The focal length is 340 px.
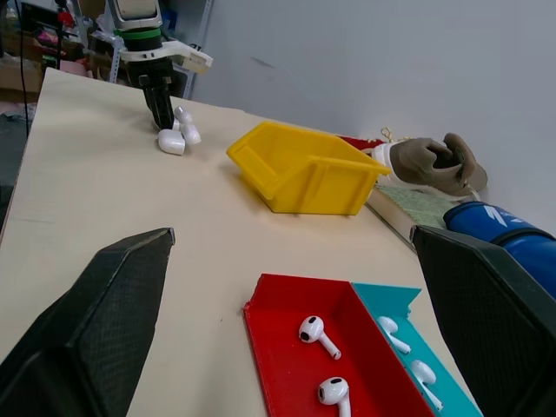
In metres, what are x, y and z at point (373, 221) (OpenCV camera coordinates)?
(0.147, 0.020, 0.507)

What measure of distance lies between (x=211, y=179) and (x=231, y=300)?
0.710 ft

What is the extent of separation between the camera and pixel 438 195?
632 mm

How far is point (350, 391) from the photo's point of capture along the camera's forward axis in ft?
0.697

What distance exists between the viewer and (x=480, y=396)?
7.0cm

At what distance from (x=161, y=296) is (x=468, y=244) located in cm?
7.7

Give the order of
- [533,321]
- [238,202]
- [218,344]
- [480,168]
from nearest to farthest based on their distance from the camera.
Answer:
[533,321], [218,344], [238,202], [480,168]

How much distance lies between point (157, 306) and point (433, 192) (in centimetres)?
70.1

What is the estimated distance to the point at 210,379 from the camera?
0.189 metres

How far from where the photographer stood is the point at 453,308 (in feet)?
0.259

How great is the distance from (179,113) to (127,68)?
0.108 m

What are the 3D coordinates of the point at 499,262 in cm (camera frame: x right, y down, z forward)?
(4.6, 1.1, 6.9)

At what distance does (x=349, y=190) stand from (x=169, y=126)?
0.885ft

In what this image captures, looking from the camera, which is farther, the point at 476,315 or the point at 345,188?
the point at 345,188

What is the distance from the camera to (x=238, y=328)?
22.8cm

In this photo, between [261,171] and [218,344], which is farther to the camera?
[261,171]

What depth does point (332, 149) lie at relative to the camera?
1.782 feet

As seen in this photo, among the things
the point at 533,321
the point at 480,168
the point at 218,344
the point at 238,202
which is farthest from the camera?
the point at 480,168

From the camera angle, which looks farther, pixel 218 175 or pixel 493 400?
pixel 218 175

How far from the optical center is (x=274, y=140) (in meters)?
0.477

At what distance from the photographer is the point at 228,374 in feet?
0.640

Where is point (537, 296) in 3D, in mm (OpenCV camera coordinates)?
(48, 16, 61)

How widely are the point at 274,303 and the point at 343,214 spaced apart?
25.3 cm
